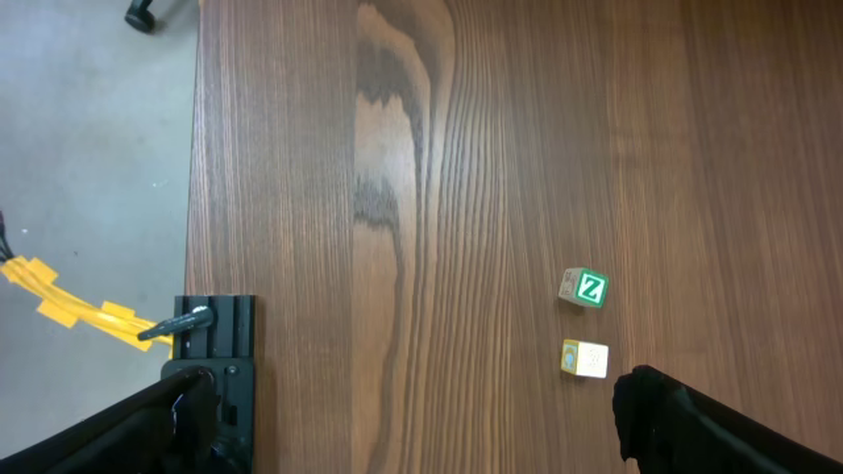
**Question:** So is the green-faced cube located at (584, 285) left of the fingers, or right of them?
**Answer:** Easy: right.

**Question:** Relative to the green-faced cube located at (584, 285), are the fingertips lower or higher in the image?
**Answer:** The fingertips are lower in the image.

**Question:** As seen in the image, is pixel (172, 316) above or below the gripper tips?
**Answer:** Pixel (172, 316) appears above the gripper tips in the image.

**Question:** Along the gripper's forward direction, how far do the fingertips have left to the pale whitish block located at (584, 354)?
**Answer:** Close to 0.234 meters.

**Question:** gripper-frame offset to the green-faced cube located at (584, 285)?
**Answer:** Move the gripper 0.151 meters right, 0.143 meters down and 0.268 meters forward.

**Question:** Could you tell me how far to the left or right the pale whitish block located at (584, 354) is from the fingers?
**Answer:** Best guess: 0.149 meters right.

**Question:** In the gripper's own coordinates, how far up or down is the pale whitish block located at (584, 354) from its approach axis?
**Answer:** Go 0.196 meters down.

